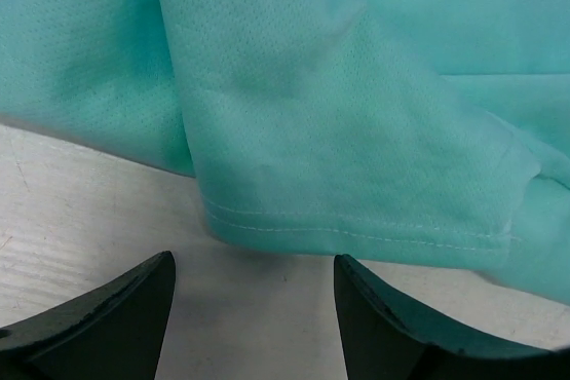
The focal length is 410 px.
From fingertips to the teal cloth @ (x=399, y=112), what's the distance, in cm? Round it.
7
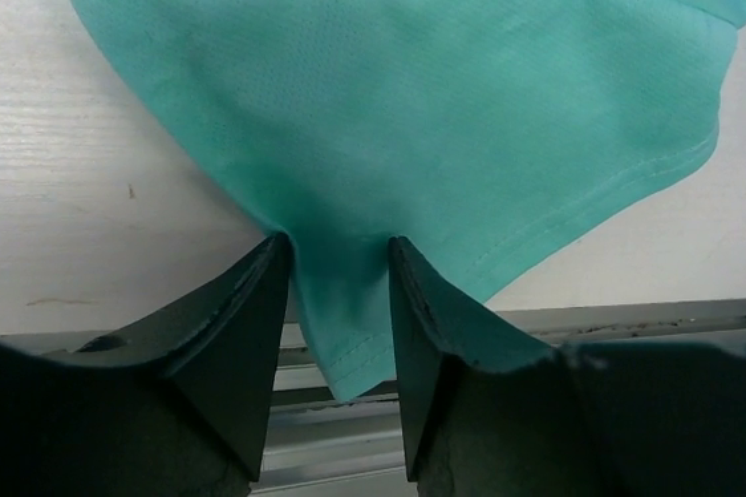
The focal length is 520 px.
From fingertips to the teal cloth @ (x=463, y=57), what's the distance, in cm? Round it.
6
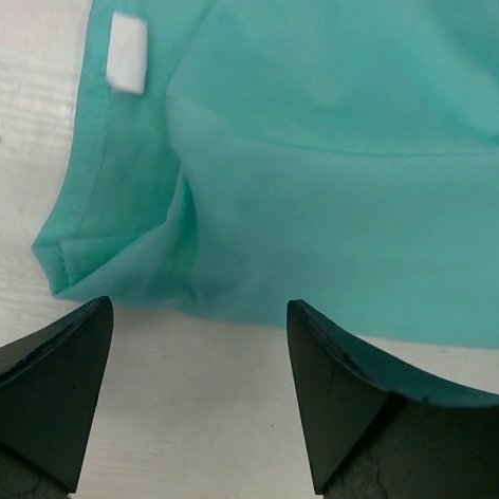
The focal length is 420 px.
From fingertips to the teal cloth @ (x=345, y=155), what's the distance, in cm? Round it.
8
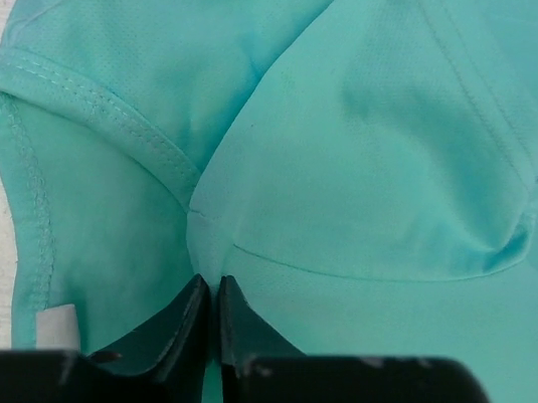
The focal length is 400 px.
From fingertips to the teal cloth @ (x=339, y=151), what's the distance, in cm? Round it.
8
